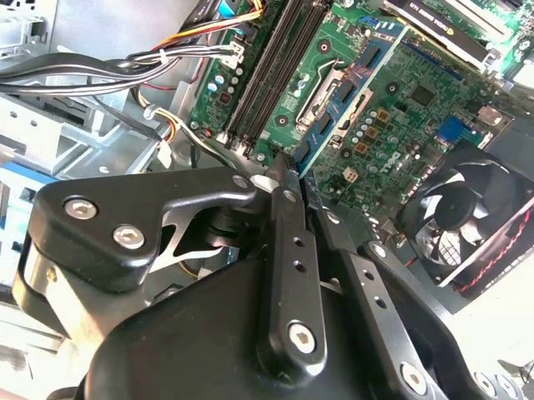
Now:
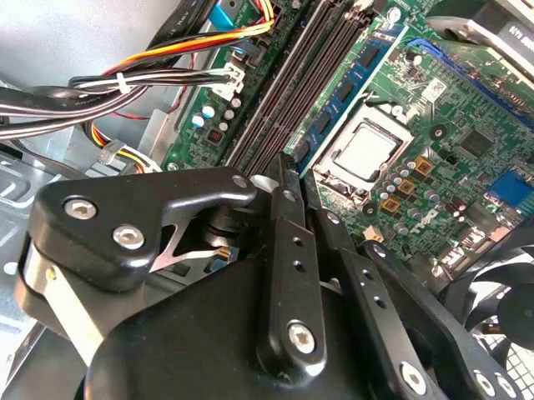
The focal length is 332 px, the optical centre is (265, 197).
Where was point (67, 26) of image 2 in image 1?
[116, 23]
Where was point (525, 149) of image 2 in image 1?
[461, 98]
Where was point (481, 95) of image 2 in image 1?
[421, 57]
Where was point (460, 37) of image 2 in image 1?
[387, 12]
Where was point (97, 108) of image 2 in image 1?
[146, 74]
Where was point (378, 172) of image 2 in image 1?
[348, 121]
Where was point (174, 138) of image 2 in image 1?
[195, 103]
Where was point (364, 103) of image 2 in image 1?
[332, 68]
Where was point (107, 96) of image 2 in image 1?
[152, 65]
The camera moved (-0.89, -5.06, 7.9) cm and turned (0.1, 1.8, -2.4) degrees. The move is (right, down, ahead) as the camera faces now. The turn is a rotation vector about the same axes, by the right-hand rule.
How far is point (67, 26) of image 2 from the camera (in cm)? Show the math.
In image 1: (116, 23)
Lens distortion: small
With the camera's turn undone = (116, 23) rotated by (-0.1, -1.8, 2.4) degrees = (111, 15)
Disparity in x = 111 - 67 = 44 px
Pixels from centre = 111 - 265 = -154 px
Depth = (focal length * move right - pixels from centre * move ahead) / disparity = (332 * (-0.89) - (-154) * 7.9) / 44 = (-295.48 - (-1216.6)) / 44 = 921.12 / 44 = 20.9 cm
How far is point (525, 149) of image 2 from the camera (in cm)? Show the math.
In image 1: (461, 98)
Lens distortion: small
With the camera's turn undone = (461, 98) rotated by (-0.1, -1.8, 2.4) degrees = (451, 108)
Disparity in x = 451 - 525 = -74 px
Pixels from centre = 451 - 265 = 186 px
Depth = (focal length * move right - pixels from centre * move ahead) / disparity = (332 * (-0.89) - 186 * 7.9) / (-74) = (-295.48 - 1469.4) / (-74) = -1764.88 / (-74) = 23.8 cm
